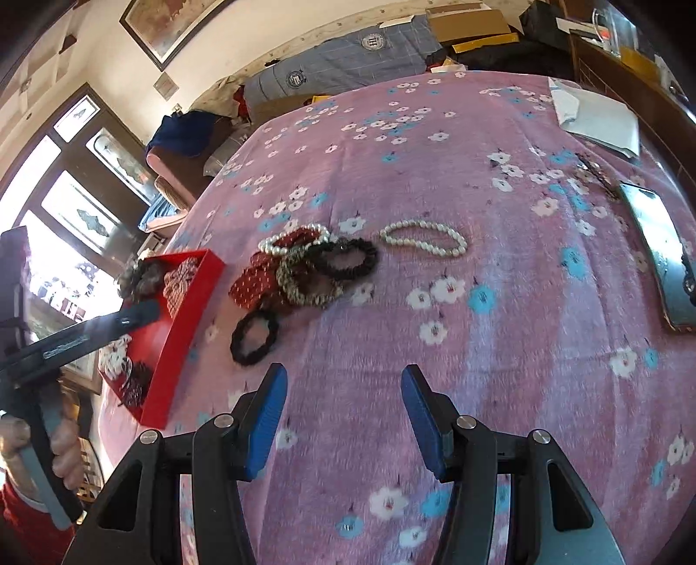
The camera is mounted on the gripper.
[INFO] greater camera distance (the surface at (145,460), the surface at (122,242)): surface at (122,242)
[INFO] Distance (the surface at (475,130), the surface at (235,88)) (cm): 208
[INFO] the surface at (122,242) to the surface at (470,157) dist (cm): 382
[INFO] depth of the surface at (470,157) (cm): 24
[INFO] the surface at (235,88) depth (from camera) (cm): 144
